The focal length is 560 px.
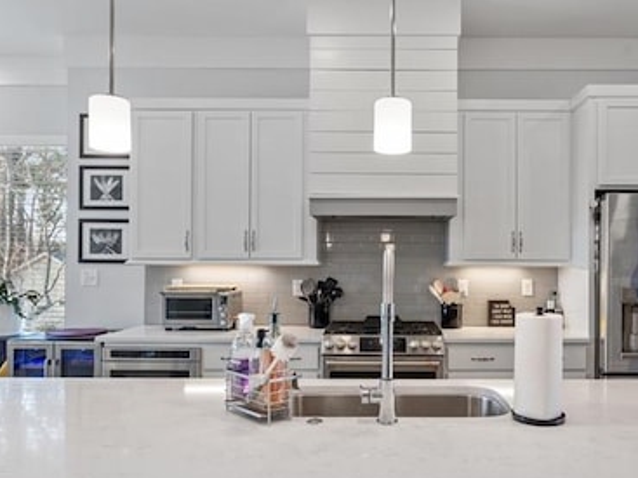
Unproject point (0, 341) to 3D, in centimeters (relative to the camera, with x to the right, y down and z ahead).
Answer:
(-216, 72, 411)

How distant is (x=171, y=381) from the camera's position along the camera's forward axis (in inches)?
83.8

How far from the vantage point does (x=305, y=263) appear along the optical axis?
143 inches

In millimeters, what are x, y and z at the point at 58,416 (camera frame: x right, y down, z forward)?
(-716, 498, 1629)

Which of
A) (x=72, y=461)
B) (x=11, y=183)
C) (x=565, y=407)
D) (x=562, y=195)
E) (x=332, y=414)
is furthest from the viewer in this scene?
(x=11, y=183)

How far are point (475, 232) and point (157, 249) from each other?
2.03m

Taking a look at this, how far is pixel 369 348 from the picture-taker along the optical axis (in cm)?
317

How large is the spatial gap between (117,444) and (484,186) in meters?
2.73

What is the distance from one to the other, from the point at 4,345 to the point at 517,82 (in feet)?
13.1

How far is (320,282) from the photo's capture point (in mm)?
3830

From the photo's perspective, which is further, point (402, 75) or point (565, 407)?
point (402, 75)

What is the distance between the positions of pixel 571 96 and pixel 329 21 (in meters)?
1.73

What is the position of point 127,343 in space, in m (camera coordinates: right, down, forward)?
(-1.10, 0.62, 3.39)

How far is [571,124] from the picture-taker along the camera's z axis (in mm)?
3431

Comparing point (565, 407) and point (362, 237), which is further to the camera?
point (362, 237)

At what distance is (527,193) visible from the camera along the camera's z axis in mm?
3443

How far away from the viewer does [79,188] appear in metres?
4.17

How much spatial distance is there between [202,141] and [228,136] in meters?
0.17

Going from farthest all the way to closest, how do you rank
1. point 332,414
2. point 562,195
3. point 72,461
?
point 562,195, point 332,414, point 72,461

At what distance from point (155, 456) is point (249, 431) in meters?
0.26

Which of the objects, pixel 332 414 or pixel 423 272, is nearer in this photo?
pixel 332 414

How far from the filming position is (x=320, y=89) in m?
3.51

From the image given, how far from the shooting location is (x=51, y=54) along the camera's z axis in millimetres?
4509
